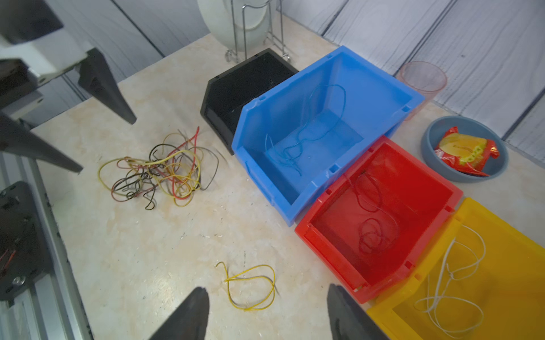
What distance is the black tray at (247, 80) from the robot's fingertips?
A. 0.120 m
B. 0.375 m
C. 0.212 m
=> B.
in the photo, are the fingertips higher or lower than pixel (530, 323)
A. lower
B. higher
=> B.
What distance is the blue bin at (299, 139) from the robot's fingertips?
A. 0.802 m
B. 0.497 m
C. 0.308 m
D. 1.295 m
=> C.
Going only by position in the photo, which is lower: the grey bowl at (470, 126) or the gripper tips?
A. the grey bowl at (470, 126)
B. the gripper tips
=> B.
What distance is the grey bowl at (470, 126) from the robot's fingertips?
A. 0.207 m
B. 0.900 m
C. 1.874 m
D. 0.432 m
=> D.
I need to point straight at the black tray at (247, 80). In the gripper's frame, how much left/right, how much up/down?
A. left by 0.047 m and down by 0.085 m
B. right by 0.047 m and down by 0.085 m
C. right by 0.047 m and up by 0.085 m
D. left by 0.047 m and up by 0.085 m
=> D.
